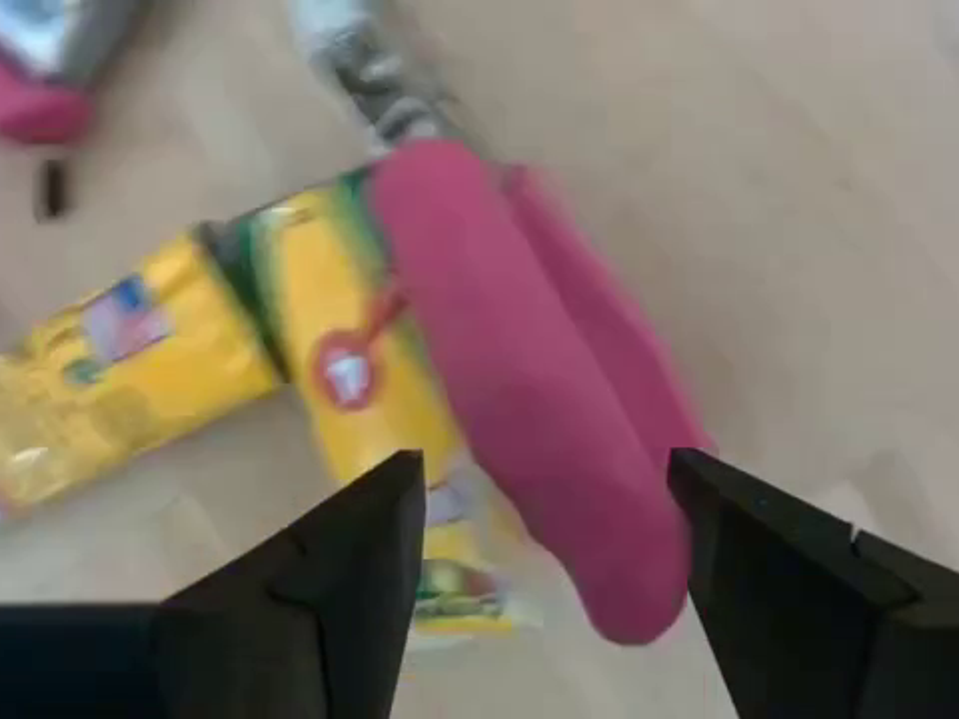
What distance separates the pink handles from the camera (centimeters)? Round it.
approximately 9 cm
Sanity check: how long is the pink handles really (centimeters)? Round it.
approximately 8 cm
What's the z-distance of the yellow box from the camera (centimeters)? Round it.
approximately 12 cm
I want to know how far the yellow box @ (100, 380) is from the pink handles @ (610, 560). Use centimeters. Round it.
approximately 10 cm
